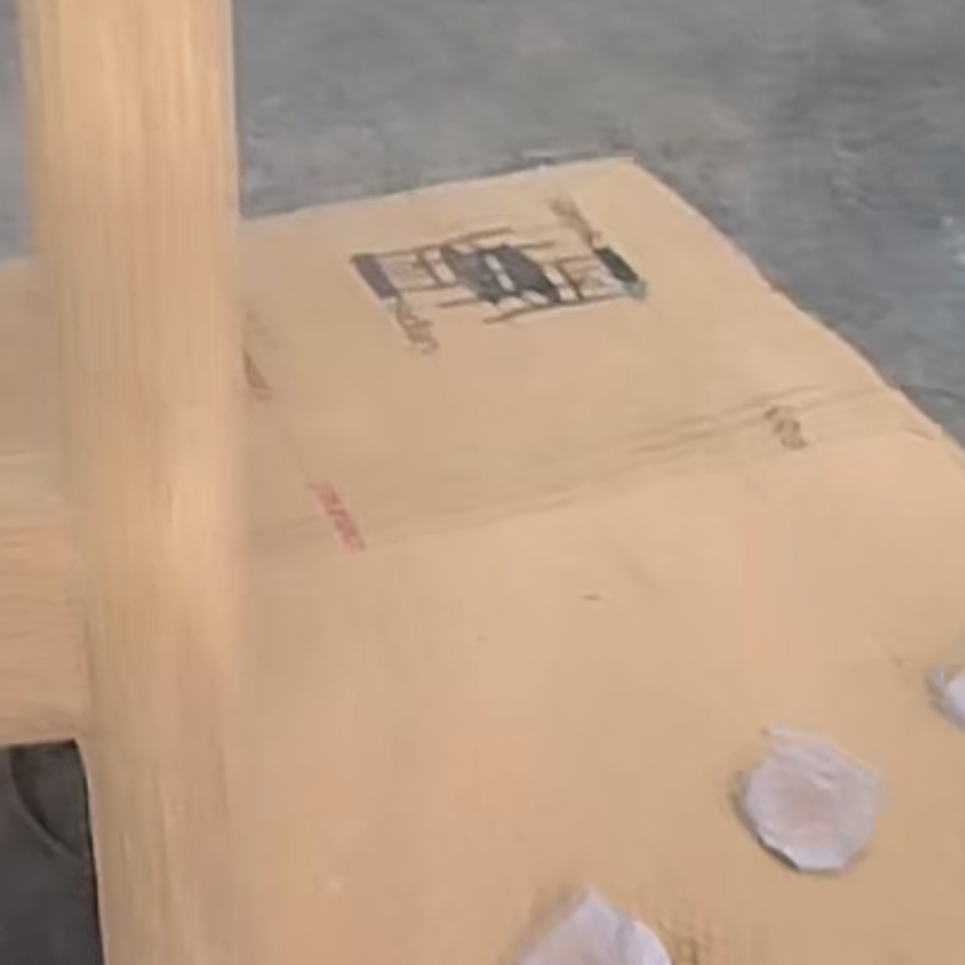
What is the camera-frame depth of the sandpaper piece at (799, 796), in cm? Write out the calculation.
Edges: (736, 804), (880, 805)
Physical span parallel to the image plane ≈ 12.6 cm
Span in pixels = sqrt((880 - 736)^2 + (805 - 804)^2) = 144 px
Focal length ≈ 1420 px
Distance from the camera = focal length * physical span / span in pixels = 1420 * 12.6 / 144 = 124.2 cm
